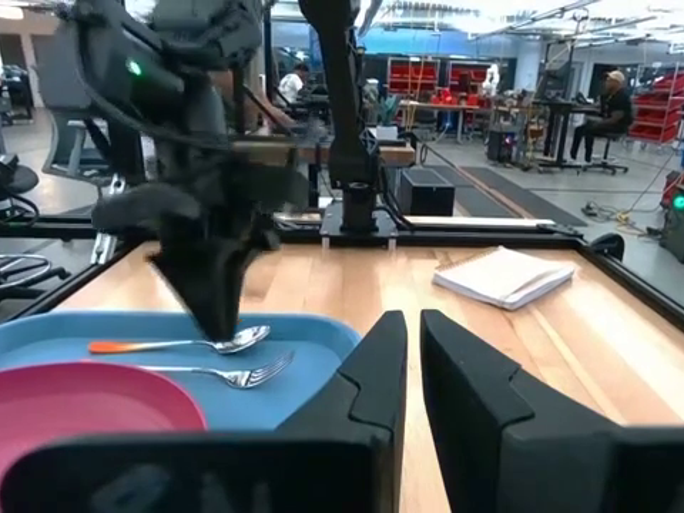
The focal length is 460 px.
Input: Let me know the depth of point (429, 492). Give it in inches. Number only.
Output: 11.7
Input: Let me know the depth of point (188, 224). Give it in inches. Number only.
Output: 12.6
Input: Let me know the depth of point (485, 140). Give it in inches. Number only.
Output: 207.5
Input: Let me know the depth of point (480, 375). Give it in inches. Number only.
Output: 2.8
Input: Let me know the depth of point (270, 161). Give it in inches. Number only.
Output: 13.8
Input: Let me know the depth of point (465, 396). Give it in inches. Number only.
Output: 2.9
